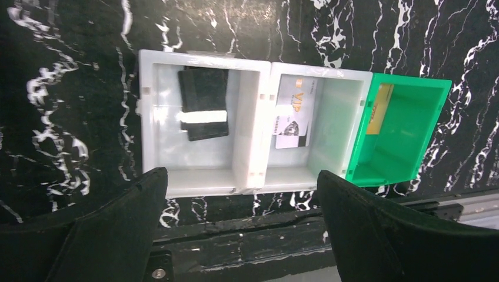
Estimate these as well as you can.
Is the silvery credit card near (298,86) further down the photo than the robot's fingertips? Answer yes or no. No.
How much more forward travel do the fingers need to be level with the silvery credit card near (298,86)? 19.7cm.
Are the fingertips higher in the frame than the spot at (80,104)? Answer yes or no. No.
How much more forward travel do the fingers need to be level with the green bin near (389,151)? 16.1cm.
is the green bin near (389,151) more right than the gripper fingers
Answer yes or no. Yes.
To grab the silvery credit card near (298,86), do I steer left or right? Right.
